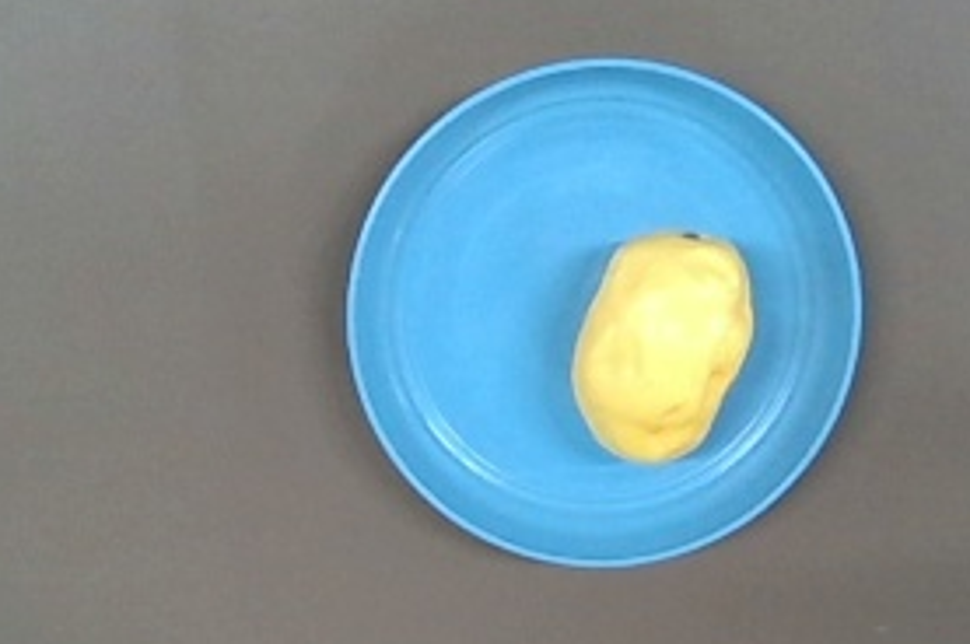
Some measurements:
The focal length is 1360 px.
teleop here, will the light-blue plate fit between the pads at 10 cm open? Write 1 for yes and 0 for no.
Answer: 0
depth of the light-blue plate
Roughly is fine.
Answer: The light-blue plate sits about 53 cm away.
